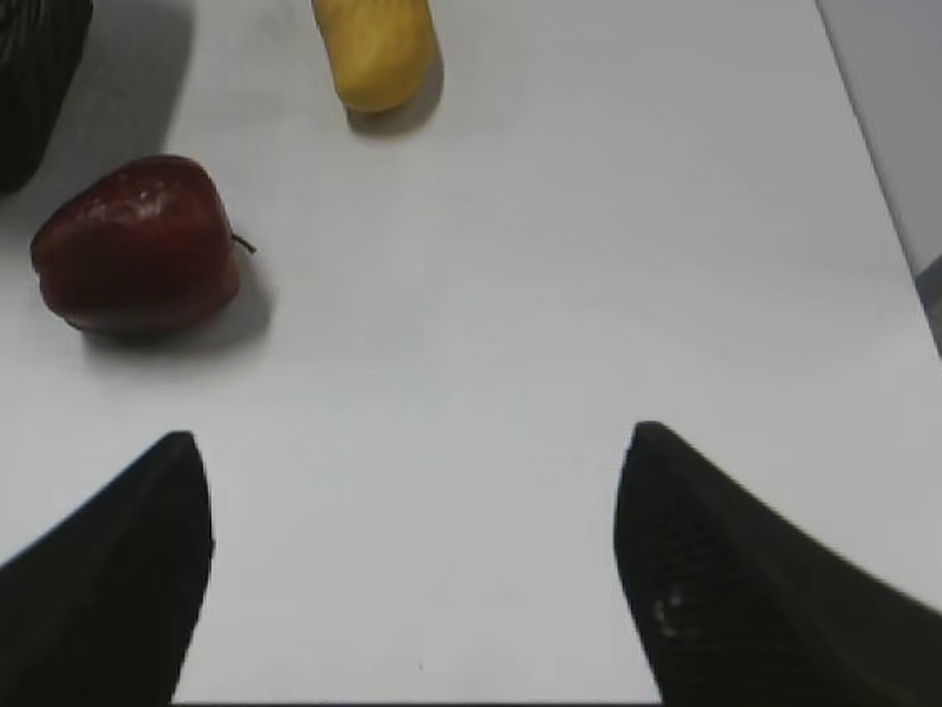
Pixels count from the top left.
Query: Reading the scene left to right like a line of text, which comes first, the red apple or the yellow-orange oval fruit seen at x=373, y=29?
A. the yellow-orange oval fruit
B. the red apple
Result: B
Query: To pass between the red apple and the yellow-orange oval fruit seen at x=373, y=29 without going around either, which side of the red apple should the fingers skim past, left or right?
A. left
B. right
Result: B
